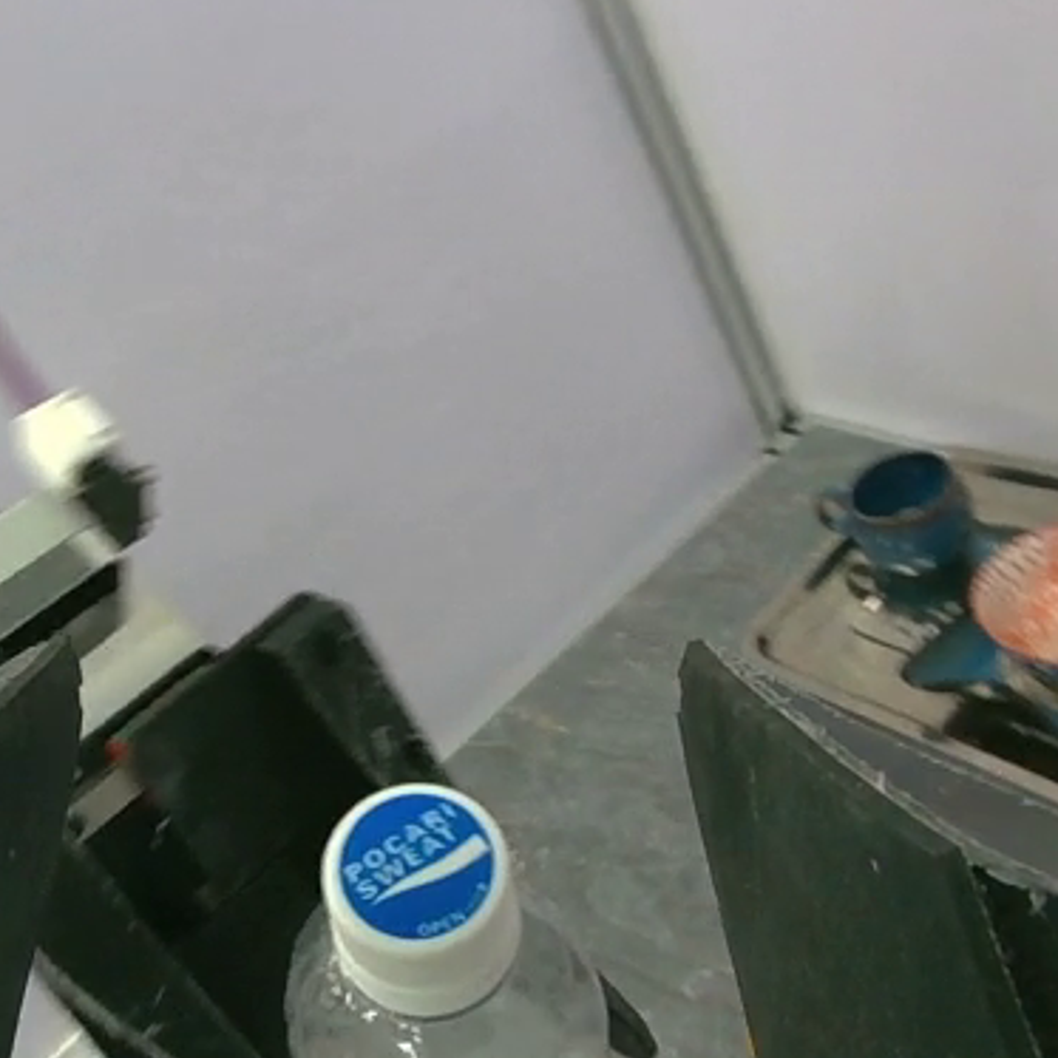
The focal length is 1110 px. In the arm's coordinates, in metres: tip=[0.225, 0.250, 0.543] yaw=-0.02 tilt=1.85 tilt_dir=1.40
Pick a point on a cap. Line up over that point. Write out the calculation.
Cap: pixel (421, 906)
Going straight down, the gripper lands at: (528, 877)
Gap right in the image ≈ -0.016 m
Gap up in the image ≈ -0.002 m
Image right, in the arm's axes = (cos(yaw), sin(yaw)) = (cos(-0.02), sin(-0.02)) = (1.000, -0.020)
Image up, in the arm's axes = (-sin(yaw), cos(yaw)) = (0.020, 1.000)
Move = gap right × image right + gap up × image up = -0.016 × (1.000, -0.020) + (-0.002) × (0.020, 1.000) = (-0.016, -0.002) m
New position = tip + move = (0.225, 0.250) + (-0.016, -0.002) = (0.209, 0.248) m
Distance to move = √((-0.016)² + (-0.002)²) = 0.016 m
Lined up to begin with (within 0.02 m)? 0.016 < 0.02, so yes
